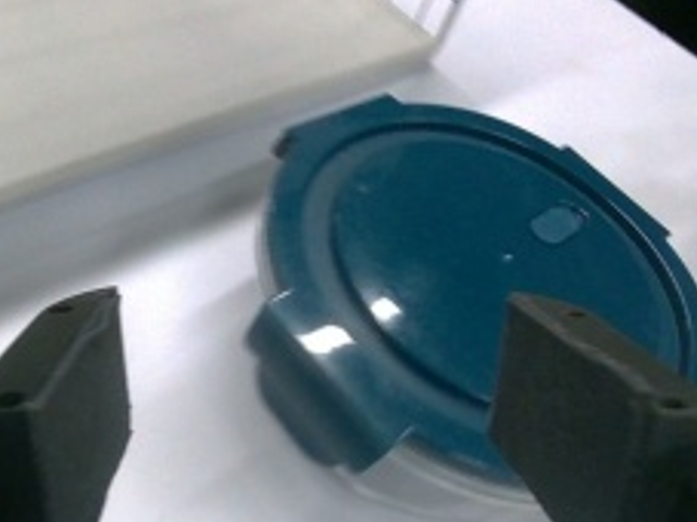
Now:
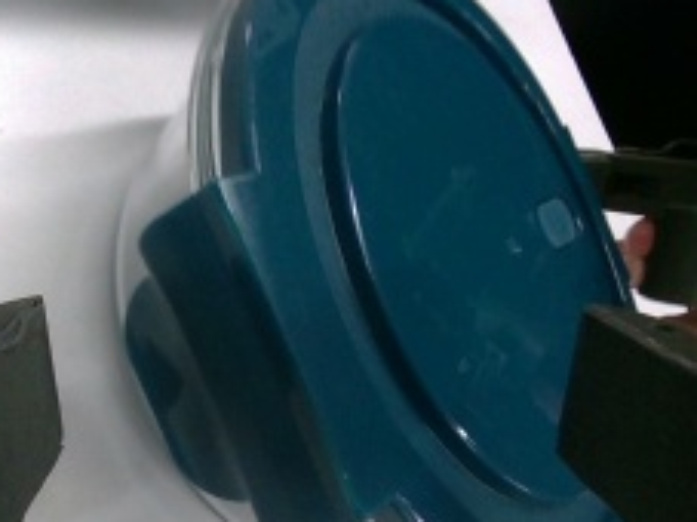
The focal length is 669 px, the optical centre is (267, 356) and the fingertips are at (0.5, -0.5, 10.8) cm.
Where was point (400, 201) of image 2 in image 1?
[394, 264]
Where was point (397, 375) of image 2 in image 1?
[418, 370]
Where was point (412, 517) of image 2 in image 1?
[455, 453]
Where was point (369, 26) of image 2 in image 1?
[357, 168]
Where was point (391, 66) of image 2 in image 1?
[379, 184]
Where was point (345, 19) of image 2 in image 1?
[339, 175]
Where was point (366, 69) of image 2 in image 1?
[357, 196]
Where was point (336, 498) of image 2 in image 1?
[376, 441]
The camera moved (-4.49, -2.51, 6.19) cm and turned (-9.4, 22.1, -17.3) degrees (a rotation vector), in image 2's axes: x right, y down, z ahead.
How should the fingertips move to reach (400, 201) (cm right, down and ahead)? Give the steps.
Match in image 1: (394, 264)
Lens distortion: small
With the camera's turn undone = (394, 264) rotated by (9.4, -22.1, 17.3) degrees = (176, 154)
Disparity in x = 176 - 400 = -224 px
Pixels from centre = 176 - 267 = -91 px
Depth = (focal length * move right - pixels from centre * move ahead) / disparity = (669 * (-4.49) - (-91) * 6.19) / (-224) = (-3003.81 - (-563.29)) / (-224) = -2440.52 / (-224) = 10.9 cm
Right of the camera = (x - centre x) * depth / focal length = (400 - 267) * 10.9 / 669 = 2.2 cm
Down from the camera = (y - centre y) * depth / focal length = (201 - 356) * 10.9 / 669 = -2.5 cm
Offset = (right, down, depth) - fingertips = (2.2, -2.5, 10.9) - (0.5, -0.5, 10.8) = (1.7, -2.0, 0.1) cm
Is that point where the fingertips would close? no
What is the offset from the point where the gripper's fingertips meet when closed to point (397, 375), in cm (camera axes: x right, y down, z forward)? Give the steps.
Match in image 1: (418, 370)
Lens distortion: small
With the camera's turn undone = (418, 370) rotated by (9.4, -22.1, 17.3) degrees = (166, 266)
Disparity in x = 166 - 397 = -231 px
Pixels from centre = 166 - 267 = -101 px
Depth = (focal length * move right - pixels from centre * move ahead) / disparity = (669 * (-4.49) - (-101) * 6.19) / (-231) = (-3003.81 - (-625.19)) / (-231) = -2378.62 / (-231) = 10.3 cm
Right of the camera = (x - centre x) * depth / focal length = (397 - 267) * 10.3 / 669 = 2.0 cm
Down from the camera = (y - centre y) * depth / focal length = (375 - 356) * 10.3 / 669 = 0.3 cm
Offset = (right, down, depth) - fingertips = (2.0, 0.3, 10.3) - (0.5, -0.5, 10.8) = (1.5, 0.8, -0.5) cm
Is that point where the fingertips would close? yes
